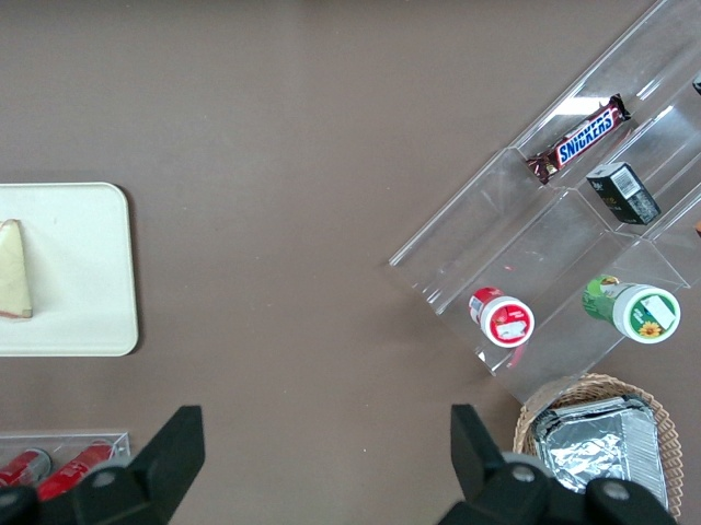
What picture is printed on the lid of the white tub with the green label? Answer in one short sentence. The lid shows a yellow flower.
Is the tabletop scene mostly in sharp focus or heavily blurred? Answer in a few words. Mostly in sharp focus
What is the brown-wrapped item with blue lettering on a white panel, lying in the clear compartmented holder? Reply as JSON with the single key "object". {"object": "chocolate bar"}
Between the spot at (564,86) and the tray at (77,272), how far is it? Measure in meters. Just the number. 0.727
